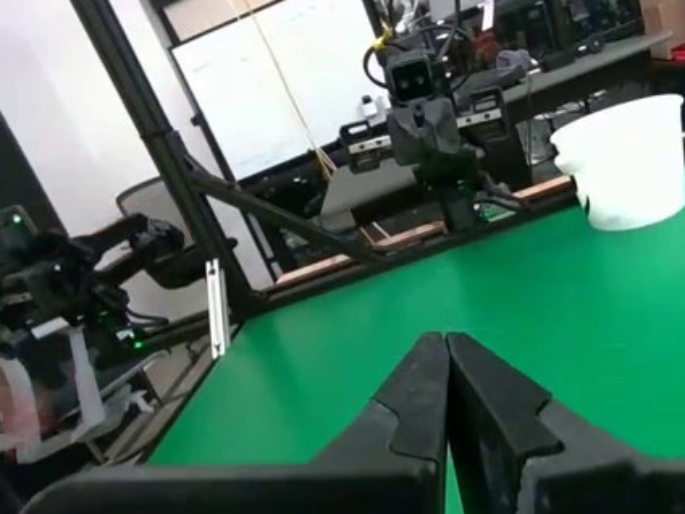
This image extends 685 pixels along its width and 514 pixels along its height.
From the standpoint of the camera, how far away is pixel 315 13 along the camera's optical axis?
3.277 metres

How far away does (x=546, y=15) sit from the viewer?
1.367 meters

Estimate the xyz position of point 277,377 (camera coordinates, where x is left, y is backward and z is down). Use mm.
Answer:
(71, -600, 135)

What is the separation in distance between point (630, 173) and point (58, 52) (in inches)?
133.66

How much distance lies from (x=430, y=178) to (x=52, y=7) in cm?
335.8

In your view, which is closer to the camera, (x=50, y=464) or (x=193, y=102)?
(x=50, y=464)

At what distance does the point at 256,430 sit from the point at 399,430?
0.476m

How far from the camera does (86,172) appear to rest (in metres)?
3.108

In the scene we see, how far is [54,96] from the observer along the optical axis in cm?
302.6

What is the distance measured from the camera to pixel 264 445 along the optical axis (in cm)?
47.8

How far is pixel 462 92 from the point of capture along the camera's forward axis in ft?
1.882

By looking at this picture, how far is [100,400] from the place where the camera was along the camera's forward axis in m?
1.851

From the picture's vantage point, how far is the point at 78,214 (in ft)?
9.670

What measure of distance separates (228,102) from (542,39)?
2446 mm

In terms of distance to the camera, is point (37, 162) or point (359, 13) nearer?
point (37, 162)

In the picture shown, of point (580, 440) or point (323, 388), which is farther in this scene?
point (323, 388)

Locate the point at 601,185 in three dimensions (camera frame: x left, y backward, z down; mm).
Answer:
(-297, -570, -83)

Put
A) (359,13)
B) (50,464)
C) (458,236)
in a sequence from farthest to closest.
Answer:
(359,13), (50,464), (458,236)

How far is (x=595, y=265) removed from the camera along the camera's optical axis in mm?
525

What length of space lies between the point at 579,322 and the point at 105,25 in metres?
0.701

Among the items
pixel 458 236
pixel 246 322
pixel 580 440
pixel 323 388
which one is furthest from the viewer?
pixel 246 322

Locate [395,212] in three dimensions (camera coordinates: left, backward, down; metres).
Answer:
(-0.110, -1.063, -0.090)

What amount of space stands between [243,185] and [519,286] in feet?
10.666
